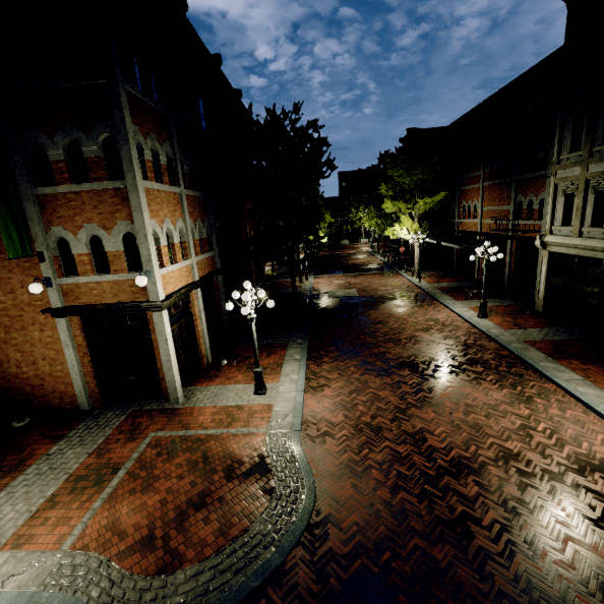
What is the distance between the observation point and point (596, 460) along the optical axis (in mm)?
7022

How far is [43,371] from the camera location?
33.7 ft

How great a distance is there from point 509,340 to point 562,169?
7.88 m

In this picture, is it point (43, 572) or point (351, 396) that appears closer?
point (43, 572)

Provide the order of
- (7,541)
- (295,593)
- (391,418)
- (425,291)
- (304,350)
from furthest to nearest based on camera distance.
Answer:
(425,291), (304,350), (391,418), (7,541), (295,593)

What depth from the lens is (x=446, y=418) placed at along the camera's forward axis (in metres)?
8.79

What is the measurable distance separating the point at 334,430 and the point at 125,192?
8531mm

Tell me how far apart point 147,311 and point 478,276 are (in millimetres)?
23168

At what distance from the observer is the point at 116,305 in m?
9.46

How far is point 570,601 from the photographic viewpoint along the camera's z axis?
4616 mm

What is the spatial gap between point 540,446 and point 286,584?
6.33 m

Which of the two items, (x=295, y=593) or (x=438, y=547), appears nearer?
(x=295, y=593)

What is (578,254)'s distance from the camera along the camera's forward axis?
13.4m

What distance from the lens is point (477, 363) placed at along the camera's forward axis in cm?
1167

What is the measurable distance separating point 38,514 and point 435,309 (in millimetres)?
17680

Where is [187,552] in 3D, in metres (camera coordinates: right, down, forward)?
(-2.00, 4.40, 5.72)

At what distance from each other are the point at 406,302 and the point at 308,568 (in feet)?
54.3

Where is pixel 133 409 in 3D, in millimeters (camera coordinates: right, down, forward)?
(-5276, 3369, 10223)

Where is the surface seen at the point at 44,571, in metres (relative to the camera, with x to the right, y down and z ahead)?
(-4.32, 4.53, 5.47)

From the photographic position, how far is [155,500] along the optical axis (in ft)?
22.1

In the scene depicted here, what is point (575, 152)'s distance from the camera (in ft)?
44.3

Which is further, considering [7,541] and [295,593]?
[7,541]

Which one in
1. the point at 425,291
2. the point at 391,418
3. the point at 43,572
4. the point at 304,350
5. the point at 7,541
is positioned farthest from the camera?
the point at 425,291
